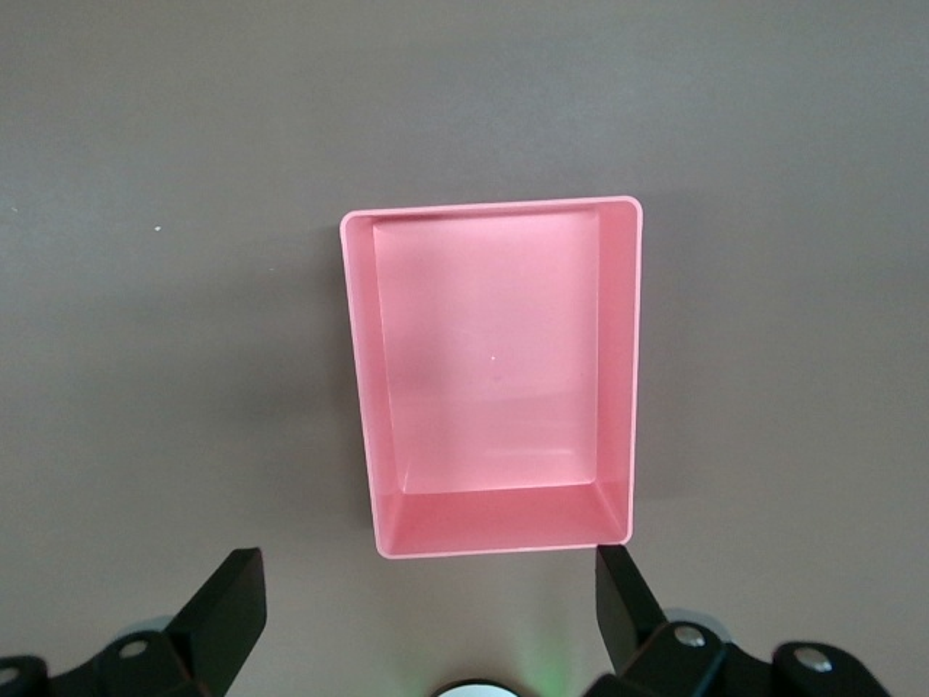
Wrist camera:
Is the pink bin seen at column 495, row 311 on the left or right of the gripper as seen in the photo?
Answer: right
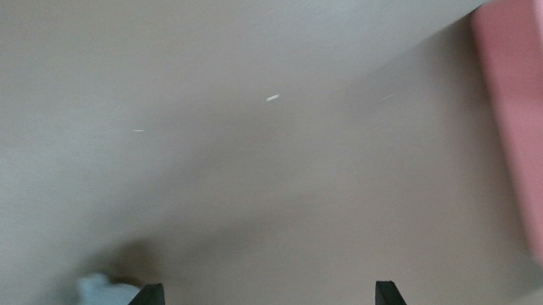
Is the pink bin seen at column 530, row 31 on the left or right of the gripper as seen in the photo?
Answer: right
